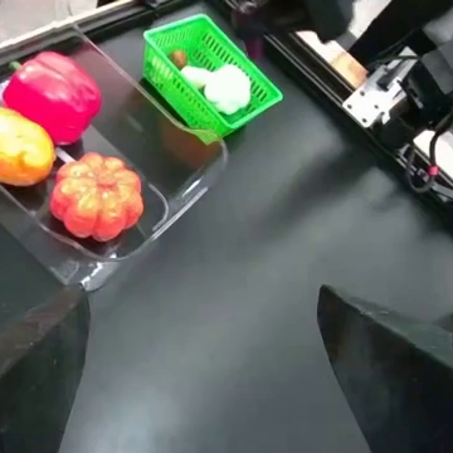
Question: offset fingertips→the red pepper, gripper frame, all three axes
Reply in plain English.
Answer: Approximately 4.6 inches to the left, 1.8 inches up and 11.4 inches forward.

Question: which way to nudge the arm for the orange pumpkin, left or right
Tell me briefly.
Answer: That's left.

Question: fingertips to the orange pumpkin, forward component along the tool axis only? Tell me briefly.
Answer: The orange pumpkin is 9.3 inches ahead.

